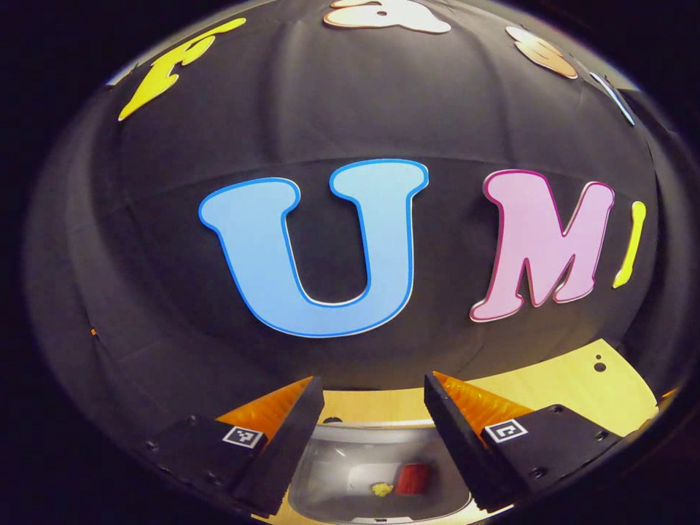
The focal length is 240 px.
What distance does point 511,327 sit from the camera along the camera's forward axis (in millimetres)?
395

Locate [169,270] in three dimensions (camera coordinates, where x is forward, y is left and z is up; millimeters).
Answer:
(349, 347, -13)

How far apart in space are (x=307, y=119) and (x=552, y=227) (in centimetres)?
43.4

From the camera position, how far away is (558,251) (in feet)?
0.99

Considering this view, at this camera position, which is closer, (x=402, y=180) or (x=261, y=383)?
(x=402, y=180)

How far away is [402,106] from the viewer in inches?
9.62

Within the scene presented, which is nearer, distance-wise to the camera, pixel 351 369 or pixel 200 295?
pixel 200 295

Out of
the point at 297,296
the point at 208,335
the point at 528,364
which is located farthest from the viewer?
the point at 528,364

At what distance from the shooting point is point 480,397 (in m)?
0.09

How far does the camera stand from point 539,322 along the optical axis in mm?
387

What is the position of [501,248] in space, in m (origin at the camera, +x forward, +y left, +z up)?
(0.313, -0.238, 0.028)

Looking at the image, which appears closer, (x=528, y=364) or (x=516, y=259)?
(x=516, y=259)

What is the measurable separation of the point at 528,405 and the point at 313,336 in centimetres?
61.6

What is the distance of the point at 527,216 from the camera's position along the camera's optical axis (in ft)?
0.94

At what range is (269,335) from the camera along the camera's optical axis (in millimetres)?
407

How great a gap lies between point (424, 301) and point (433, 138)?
0.29 m

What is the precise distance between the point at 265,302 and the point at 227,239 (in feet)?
0.43

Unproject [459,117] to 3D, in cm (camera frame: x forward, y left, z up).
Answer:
(24.3, -14.8, 23.6)

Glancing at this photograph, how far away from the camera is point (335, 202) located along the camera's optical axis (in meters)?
0.30

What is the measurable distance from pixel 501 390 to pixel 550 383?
172 mm

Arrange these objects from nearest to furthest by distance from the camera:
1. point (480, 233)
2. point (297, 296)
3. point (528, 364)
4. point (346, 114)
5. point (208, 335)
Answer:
point (346, 114) < point (480, 233) < point (297, 296) < point (208, 335) < point (528, 364)

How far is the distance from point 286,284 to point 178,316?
30.1 cm

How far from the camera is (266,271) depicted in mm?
339
